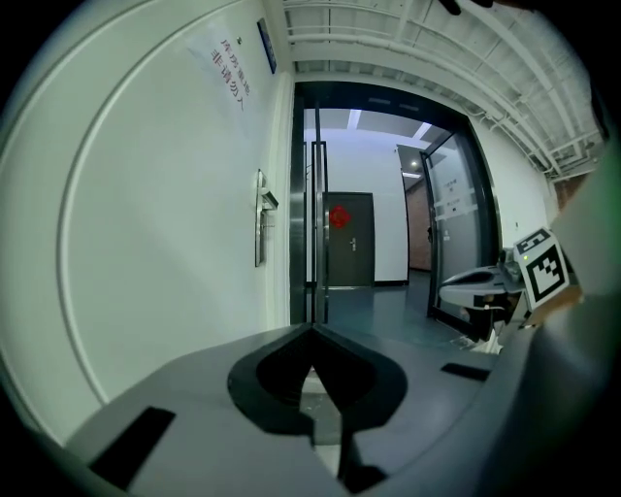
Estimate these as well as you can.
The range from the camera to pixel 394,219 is 331.3 centimetres.
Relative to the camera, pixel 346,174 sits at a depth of 342.7 centimetres.
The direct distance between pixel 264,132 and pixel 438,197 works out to 203.3 centimetres.
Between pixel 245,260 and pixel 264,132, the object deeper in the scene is pixel 264,132.
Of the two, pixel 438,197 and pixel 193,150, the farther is pixel 438,197.
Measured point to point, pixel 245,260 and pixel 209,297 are 16.8 centimetres apart.
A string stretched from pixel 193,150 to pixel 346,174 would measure 388.7 centimetres.
